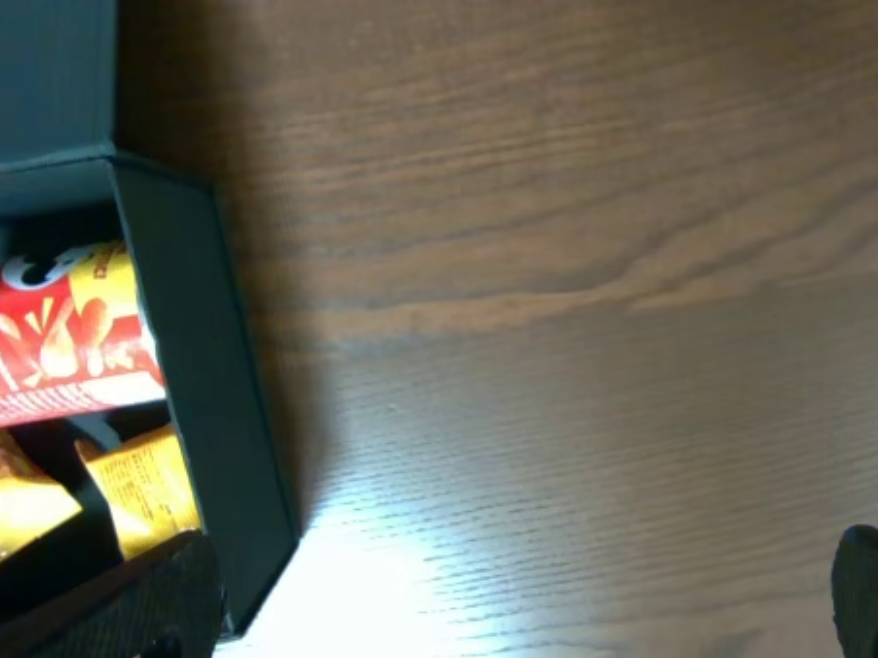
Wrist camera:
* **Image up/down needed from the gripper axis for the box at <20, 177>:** up
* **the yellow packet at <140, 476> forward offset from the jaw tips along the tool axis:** 12.7 centimetres
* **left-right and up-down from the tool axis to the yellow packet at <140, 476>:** left by 14.7 centimetres / down by 7.6 centimetres
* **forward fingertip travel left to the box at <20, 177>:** 13.7 centimetres
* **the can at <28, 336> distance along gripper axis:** 11.4 centimetres
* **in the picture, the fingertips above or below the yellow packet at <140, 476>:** below
